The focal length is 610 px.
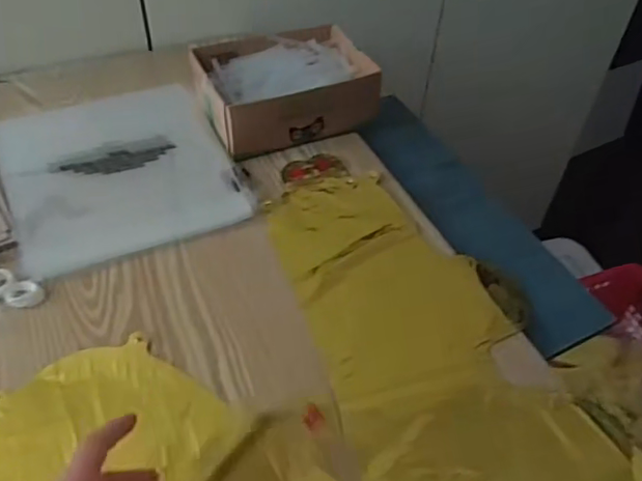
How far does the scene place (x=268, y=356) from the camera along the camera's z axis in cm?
50.6

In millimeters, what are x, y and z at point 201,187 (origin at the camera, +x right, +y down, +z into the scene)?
(-120, -54, 626)

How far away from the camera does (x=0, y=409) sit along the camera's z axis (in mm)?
470

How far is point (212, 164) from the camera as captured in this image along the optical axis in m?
0.645

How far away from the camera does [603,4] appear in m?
1.261

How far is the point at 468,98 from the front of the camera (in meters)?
1.591

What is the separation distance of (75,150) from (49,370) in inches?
10.07

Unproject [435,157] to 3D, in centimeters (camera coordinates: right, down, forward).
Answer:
(13.5, -9.9, 71.8)

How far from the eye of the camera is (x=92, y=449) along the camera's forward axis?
14.44 inches

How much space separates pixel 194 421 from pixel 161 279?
0.479 feet

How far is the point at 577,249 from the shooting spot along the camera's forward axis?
112.0 centimetres

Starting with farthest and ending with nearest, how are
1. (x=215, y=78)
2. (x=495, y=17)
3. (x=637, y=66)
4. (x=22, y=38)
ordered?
(x=637, y=66) > (x=495, y=17) > (x=22, y=38) > (x=215, y=78)

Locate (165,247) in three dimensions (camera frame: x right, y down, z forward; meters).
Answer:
(-0.146, 0.006, 0.584)

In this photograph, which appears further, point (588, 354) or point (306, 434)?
point (588, 354)

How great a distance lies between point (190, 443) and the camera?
1.476 feet

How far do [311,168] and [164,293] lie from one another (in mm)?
216

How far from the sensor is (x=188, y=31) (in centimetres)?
84.5

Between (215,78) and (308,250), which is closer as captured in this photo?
(308,250)

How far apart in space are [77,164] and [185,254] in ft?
0.541

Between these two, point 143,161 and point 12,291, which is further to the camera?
point 143,161

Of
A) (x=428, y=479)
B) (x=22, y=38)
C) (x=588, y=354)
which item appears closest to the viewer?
(x=428, y=479)

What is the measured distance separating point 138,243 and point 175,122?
16.4 cm

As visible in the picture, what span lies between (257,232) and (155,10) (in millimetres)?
386
